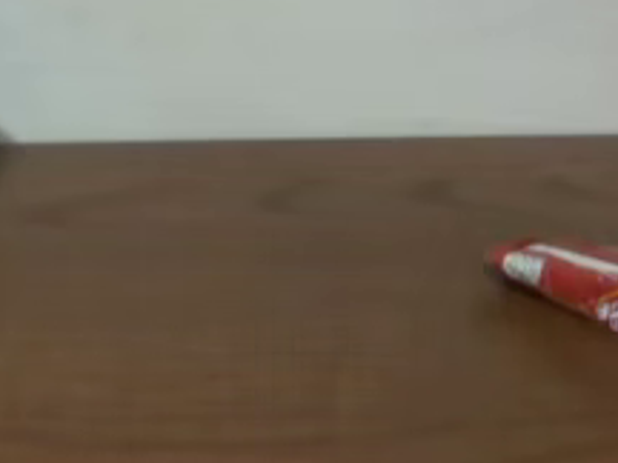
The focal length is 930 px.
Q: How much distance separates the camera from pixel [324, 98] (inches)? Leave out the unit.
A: 23.7
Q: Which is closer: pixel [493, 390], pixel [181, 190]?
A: pixel [493, 390]
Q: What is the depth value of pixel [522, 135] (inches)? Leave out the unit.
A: 24.6
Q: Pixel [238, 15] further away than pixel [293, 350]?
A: Yes.
